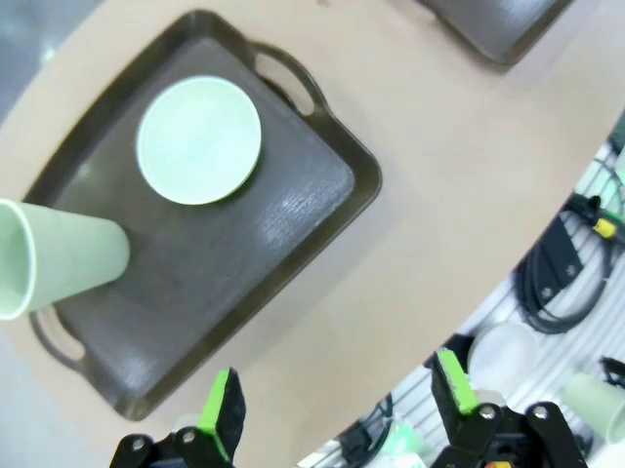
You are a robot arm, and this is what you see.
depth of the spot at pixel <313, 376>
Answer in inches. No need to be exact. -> 14 inches or so.
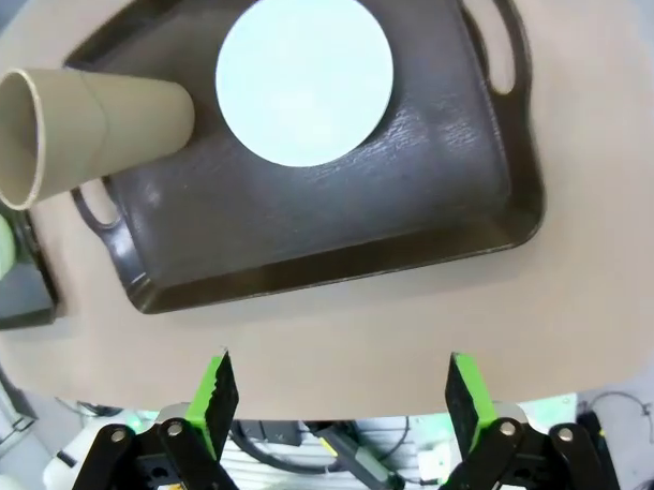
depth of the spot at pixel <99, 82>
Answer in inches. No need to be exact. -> 8 inches or so.
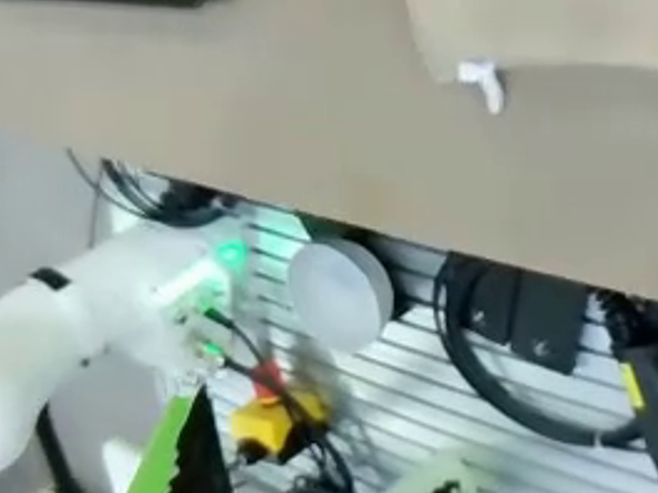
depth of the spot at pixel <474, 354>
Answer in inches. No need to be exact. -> 33 inches or so.
